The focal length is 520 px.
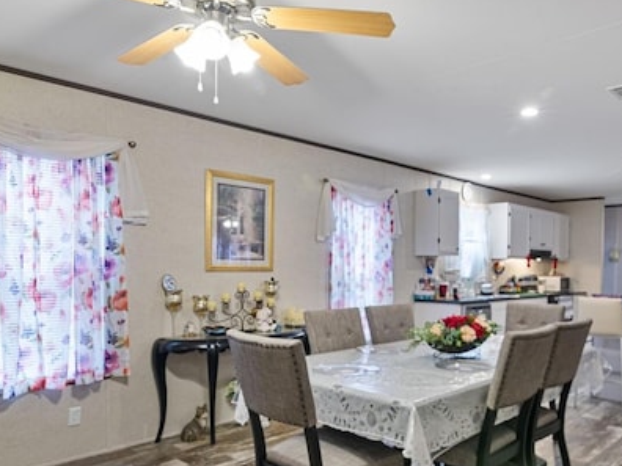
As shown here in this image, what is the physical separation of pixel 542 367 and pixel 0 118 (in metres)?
3.31

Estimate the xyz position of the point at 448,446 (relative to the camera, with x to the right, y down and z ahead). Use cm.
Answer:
(60, 94, 220)

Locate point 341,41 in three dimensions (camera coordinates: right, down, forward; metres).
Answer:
(0.16, -0.96, 2.63)

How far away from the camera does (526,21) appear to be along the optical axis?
2322mm

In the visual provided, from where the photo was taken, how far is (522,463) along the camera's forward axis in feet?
8.24

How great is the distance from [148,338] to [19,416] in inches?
34.6

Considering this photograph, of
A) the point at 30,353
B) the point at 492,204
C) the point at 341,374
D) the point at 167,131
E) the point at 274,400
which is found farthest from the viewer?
the point at 492,204

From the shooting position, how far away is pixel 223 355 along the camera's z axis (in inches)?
161

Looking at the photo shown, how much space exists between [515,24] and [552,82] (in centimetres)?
88

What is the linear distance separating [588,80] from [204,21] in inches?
90.1

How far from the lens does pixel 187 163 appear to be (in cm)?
401

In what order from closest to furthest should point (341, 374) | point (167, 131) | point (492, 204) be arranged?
point (341, 374)
point (167, 131)
point (492, 204)

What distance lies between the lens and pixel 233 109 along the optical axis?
3.91m

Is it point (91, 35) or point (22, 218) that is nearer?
point (91, 35)

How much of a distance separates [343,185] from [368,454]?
10.3 feet

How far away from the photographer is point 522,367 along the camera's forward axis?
88.9 inches

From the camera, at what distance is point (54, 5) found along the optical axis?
2.41 m

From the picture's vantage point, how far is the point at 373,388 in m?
2.24

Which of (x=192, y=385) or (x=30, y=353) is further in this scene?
(x=192, y=385)

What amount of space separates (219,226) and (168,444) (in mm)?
1647

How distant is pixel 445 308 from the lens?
18.4ft

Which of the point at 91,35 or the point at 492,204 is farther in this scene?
the point at 492,204

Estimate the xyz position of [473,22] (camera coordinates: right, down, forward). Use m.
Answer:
(0.75, -0.96, 2.36)
